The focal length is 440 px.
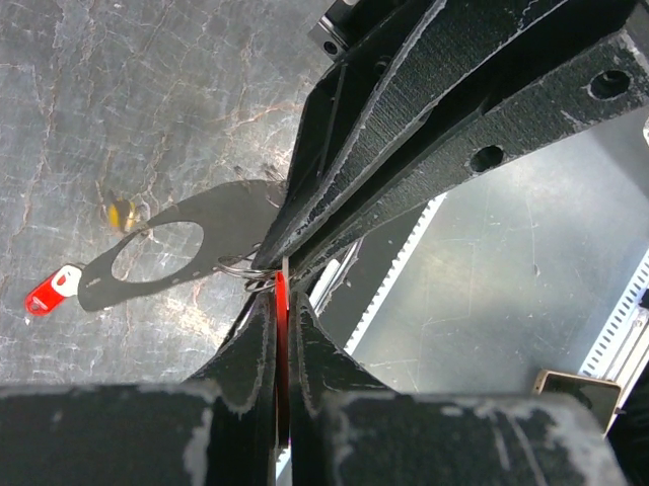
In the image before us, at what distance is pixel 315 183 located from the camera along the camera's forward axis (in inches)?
5.73

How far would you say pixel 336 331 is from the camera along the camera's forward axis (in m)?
0.461

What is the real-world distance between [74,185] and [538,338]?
563mm

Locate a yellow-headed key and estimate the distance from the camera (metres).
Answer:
[120, 212], 0.360 metres

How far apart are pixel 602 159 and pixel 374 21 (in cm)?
53.3

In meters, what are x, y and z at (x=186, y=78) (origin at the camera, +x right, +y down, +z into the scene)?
(-0.118, -0.140, 0.365)

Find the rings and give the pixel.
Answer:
(246, 271)

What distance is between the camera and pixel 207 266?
39.9 centimetres

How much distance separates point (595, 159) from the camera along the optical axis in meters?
0.572

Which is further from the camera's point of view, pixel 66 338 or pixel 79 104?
pixel 66 338

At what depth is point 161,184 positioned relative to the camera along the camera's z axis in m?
0.371

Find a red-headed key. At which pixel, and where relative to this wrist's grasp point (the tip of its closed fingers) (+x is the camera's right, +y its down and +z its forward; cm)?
(282,301), offset (0.2, -0.3, -2.5)

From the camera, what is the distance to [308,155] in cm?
16.6

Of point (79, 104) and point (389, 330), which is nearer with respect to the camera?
point (79, 104)

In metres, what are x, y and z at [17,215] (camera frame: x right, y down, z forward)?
(-0.245, -0.022, 0.330)

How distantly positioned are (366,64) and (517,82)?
53mm

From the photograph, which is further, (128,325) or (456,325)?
(456,325)

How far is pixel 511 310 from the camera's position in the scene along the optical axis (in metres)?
0.556

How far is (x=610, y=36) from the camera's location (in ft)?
0.331

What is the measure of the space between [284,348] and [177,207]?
0.312 m
